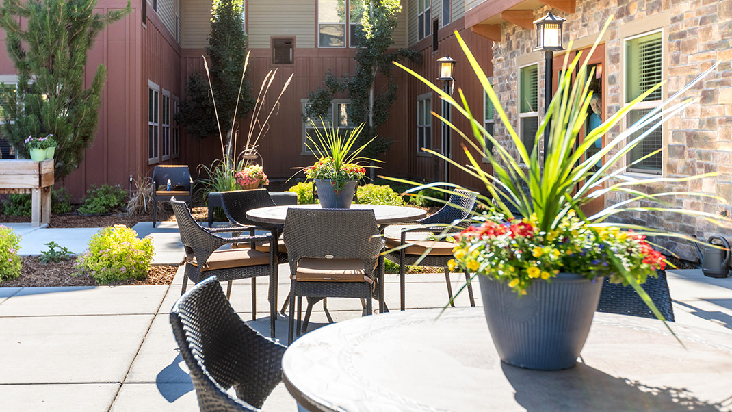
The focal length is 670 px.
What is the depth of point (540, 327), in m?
1.644
